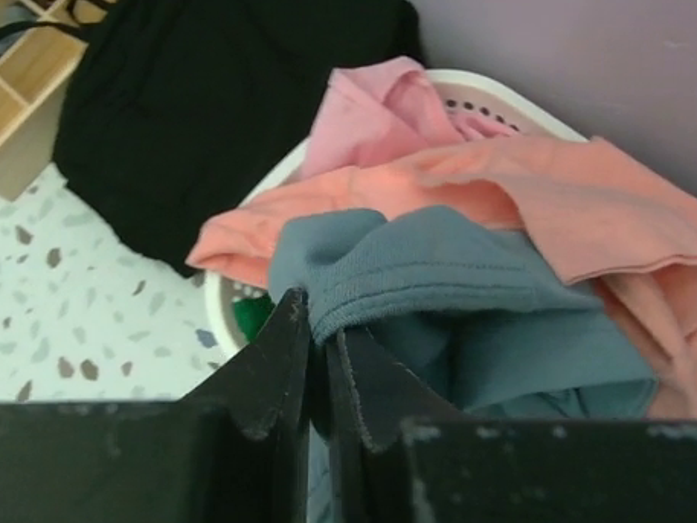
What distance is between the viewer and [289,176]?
38.8cm

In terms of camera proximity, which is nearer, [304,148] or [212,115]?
[304,148]

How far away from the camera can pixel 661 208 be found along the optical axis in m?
0.27

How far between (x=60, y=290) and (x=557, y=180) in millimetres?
415

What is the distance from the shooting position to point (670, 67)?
29.9cm

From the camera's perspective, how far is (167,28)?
1.568 feet

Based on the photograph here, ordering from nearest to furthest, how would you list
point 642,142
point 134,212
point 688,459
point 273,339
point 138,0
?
point 688,459 → point 273,339 → point 642,142 → point 134,212 → point 138,0

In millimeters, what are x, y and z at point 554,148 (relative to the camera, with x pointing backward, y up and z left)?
(-319, 60, -109)

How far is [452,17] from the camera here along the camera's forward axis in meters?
0.39

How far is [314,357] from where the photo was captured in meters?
0.10

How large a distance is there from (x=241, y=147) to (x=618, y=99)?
25.4cm

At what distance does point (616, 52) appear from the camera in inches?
12.39

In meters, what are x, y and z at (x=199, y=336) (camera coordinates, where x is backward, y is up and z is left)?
(-0.462, -0.058, 0.116)

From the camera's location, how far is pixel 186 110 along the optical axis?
0.46m

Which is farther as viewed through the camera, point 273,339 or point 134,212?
point 134,212

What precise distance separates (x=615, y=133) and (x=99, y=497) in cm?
39.1

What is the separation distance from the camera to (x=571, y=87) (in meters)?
0.36

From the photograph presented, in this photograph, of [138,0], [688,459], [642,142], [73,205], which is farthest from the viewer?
[73,205]

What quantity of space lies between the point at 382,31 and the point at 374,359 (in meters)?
0.36

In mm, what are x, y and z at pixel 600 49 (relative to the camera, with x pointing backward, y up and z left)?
(-322, 114, -135)

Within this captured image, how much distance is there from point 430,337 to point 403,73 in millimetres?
267

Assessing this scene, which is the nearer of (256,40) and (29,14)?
(256,40)

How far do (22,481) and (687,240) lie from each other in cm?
26.9
